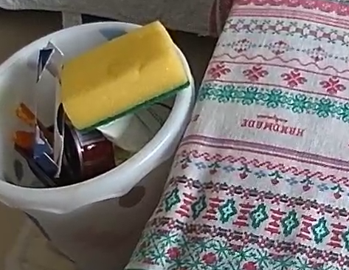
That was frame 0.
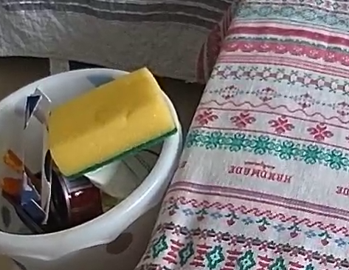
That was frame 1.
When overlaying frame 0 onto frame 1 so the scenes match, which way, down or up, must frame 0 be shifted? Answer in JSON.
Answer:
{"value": "down"}
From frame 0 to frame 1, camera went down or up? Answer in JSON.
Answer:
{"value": "up"}
